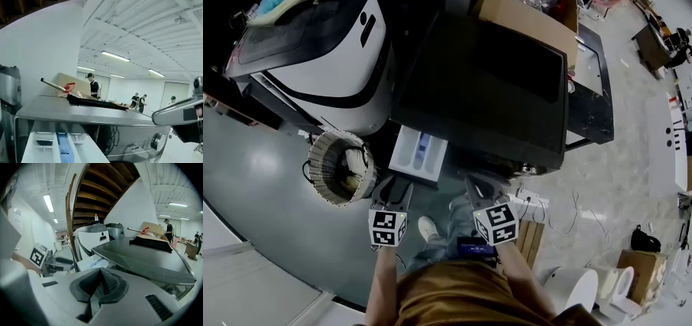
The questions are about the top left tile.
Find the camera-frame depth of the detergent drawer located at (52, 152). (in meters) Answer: 0.138 m from the camera.
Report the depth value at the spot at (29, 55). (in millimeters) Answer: Approximately 1331 mm.
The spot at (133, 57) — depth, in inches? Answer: 171.7 in, roughly.
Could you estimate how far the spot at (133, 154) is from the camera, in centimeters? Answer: Maybe 30.1 cm.
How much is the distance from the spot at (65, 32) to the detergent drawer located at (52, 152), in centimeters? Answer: Best guess: 179.7 cm.
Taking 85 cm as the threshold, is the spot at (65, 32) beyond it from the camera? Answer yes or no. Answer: Yes
